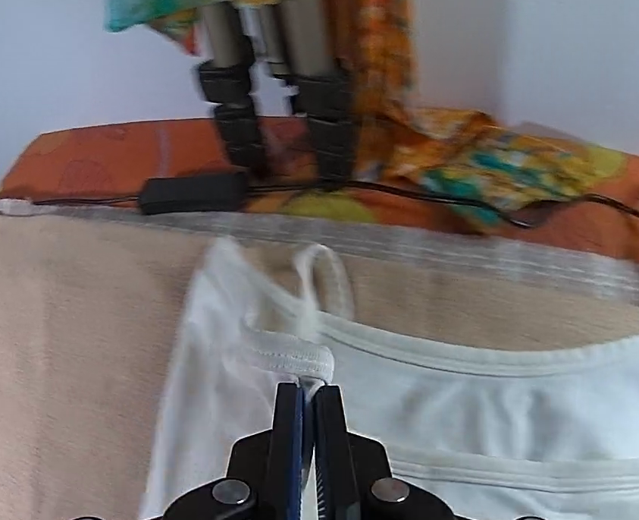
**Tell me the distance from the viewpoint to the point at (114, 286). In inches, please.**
9.0

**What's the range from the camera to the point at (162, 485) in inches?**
6.4

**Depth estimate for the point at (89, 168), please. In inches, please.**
12.3

